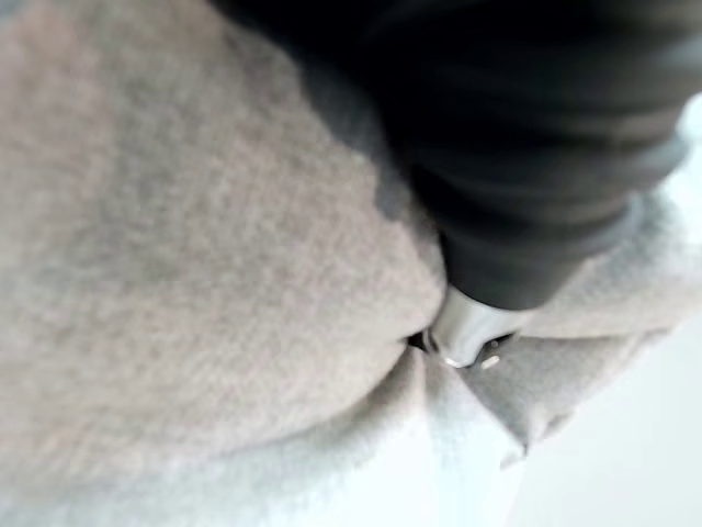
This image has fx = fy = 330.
proximity winner the spot at pixel (330, 501) vs the spot at pixel (498, 113) = the spot at pixel (498, 113)
the spot at pixel (490, 331) distance from viewpoint = 8 cm
the spot at pixel (383, 219) or the spot at pixel (115, 109) farther away = the spot at pixel (383, 219)
deeper of the spot at pixel (688, 210) and the spot at pixel (158, 273) = the spot at pixel (688, 210)
the spot at pixel (490, 331) / the spot at pixel (330, 501) distance = 5 cm
the spot at pixel (115, 109) to the spot at pixel (688, 210) dist = 12 cm
range the spot at pixel (383, 219) to the spot at pixel (498, 113) = 3 cm
